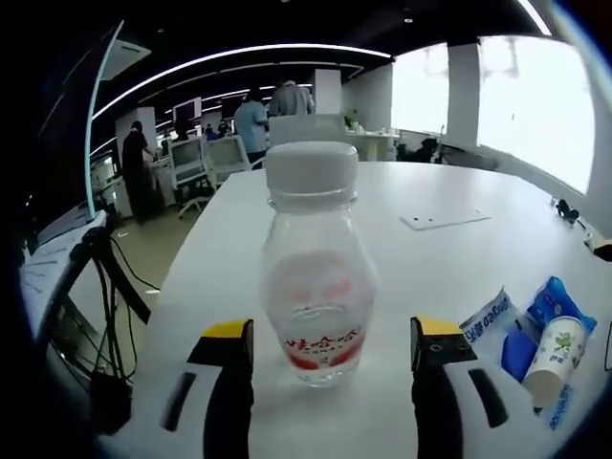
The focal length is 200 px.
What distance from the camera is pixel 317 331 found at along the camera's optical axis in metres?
0.078

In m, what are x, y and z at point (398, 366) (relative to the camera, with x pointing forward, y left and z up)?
(0.152, -0.068, -0.123)

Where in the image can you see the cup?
(554, 350)

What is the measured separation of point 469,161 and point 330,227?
9.013ft

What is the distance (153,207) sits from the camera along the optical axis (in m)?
2.372

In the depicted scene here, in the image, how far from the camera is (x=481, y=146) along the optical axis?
6.379 feet

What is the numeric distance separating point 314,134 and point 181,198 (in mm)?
2454

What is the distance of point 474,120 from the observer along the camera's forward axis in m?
1.895

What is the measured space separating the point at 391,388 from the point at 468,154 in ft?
9.052

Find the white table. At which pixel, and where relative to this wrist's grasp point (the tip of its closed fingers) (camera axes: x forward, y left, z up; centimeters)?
(459, 258), offset (15.8, -22.5, 1.2)

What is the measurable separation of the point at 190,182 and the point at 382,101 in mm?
4349

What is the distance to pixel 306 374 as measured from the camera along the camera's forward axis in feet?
0.347

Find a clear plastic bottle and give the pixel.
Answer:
(318, 287)

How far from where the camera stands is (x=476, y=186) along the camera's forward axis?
0.655m

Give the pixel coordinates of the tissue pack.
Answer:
[547, 300]

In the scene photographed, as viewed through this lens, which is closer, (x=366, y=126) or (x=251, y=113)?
(x=251, y=113)

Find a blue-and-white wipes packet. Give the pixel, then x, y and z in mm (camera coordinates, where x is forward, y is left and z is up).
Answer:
(491, 316), at (162, -192, -93)

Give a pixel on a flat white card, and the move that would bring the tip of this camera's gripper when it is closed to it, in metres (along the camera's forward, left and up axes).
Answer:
(446, 219), offset (0.276, -0.276, 0.087)

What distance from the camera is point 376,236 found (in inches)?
13.50

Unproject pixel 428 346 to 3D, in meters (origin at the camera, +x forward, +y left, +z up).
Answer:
(0.077, -0.049, -0.053)

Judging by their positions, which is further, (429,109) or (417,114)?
(417,114)

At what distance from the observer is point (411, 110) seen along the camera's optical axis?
10.316 ft

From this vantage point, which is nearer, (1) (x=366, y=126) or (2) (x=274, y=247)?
(2) (x=274, y=247)
